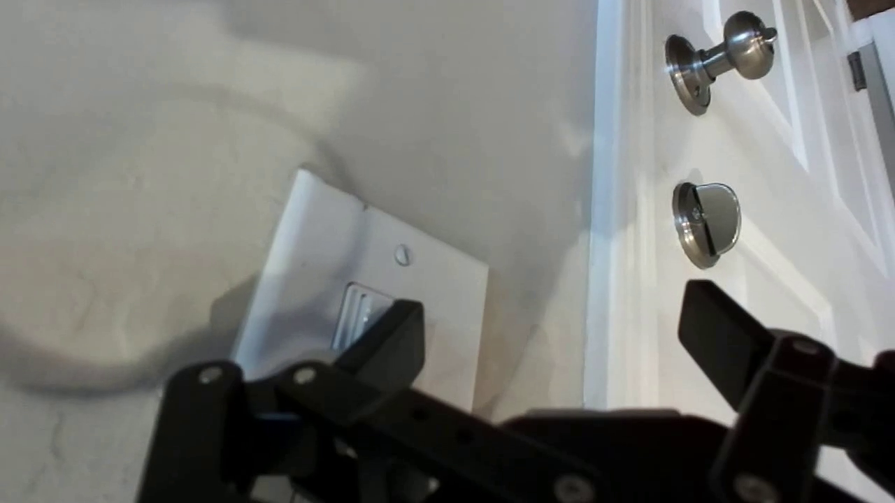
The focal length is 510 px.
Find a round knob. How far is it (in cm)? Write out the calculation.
Pixel: (750, 37)
Edges: (724, 41), (773, 49)
Size in pixels = sqrt((773 - 724)^2 + (49 - 41)^2) = 50 px
Real size ≈ 3.4 cm
Distance from the camera = focal length * real size / size in pixels = 510 * 3.4 / 50 = 34.7 cm
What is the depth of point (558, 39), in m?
0.28
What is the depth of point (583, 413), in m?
0.10
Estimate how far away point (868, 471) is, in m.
0.11
